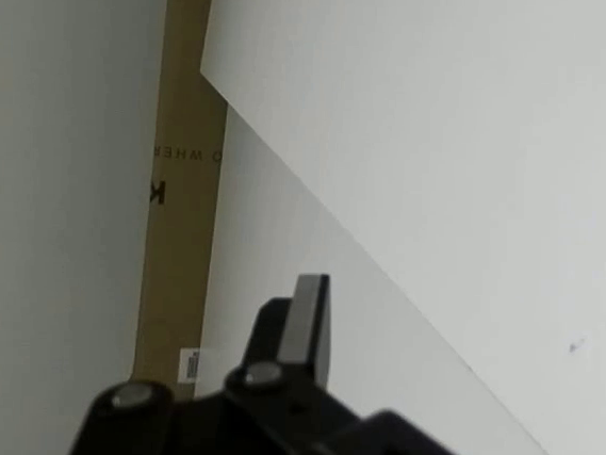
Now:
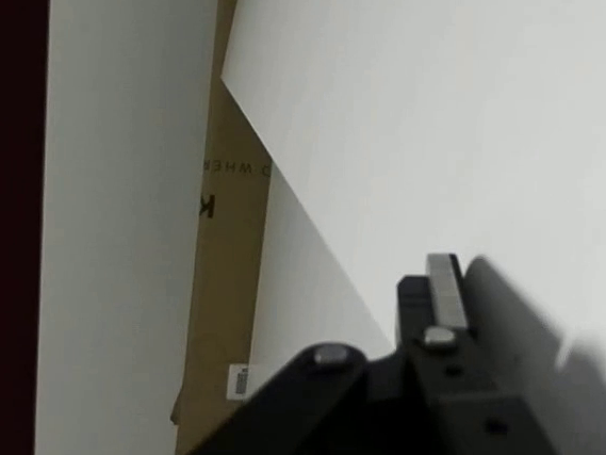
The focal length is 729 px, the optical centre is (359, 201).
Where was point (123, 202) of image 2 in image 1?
[70, 189]
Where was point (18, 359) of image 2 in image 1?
out of view
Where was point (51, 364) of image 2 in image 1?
out of view
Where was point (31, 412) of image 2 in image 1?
out of view
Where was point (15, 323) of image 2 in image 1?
out of view
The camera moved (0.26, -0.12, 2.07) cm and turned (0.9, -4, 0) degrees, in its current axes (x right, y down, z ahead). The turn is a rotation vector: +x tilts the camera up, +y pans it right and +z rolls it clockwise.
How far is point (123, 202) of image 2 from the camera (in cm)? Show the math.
Match in image 1: (70, 189)
Lens distortion: small
With the camera's turn undone = (70, 189) rotated by (-0.9, 4, 0) degrees = (127, 201)
Disparity in x = 127 - 123 = 4 px, too small to triangulate
Depth ≈ 126.4 cm
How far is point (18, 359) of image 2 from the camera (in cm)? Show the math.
Match in image 1: out of view, so can't triangulate
Depth ≈ 141.0 cm
